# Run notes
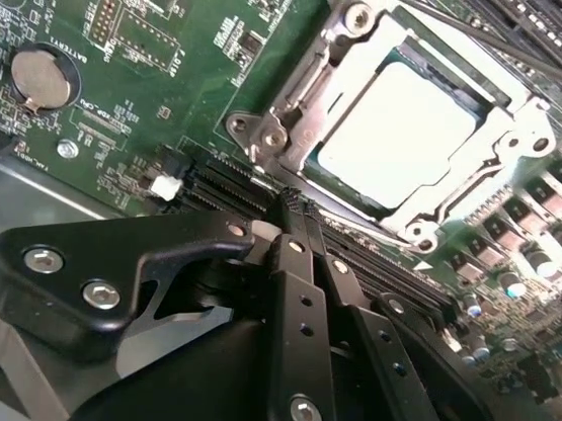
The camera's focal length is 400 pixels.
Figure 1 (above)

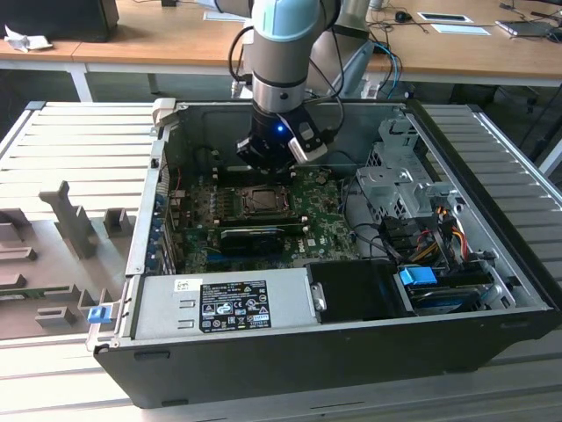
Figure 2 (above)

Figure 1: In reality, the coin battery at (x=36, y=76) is 2.3 cm wide.
